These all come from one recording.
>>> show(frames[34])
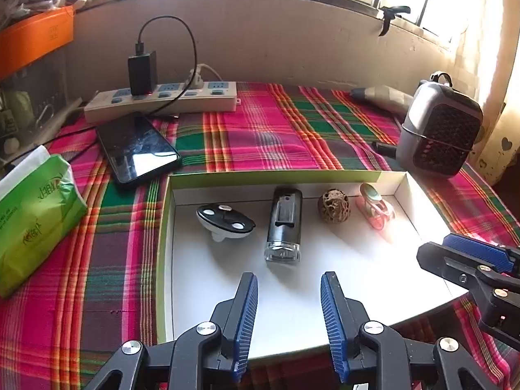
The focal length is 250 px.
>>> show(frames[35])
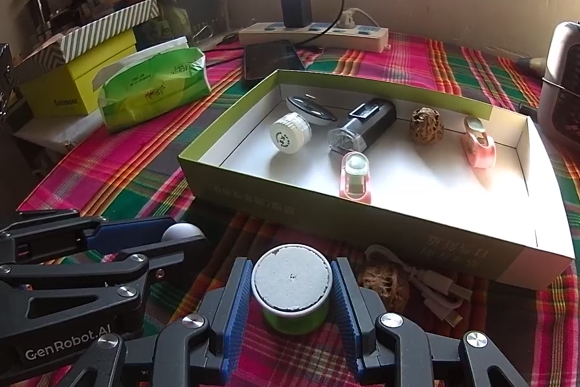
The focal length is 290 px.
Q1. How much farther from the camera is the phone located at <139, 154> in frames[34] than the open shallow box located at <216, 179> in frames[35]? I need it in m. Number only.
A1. 0.072

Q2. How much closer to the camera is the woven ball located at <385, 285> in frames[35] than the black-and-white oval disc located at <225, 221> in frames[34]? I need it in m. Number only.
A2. 0.068

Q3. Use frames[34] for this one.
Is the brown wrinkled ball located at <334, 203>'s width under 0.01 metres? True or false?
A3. False

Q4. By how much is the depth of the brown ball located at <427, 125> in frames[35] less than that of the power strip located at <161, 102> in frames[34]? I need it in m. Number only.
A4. 0.116

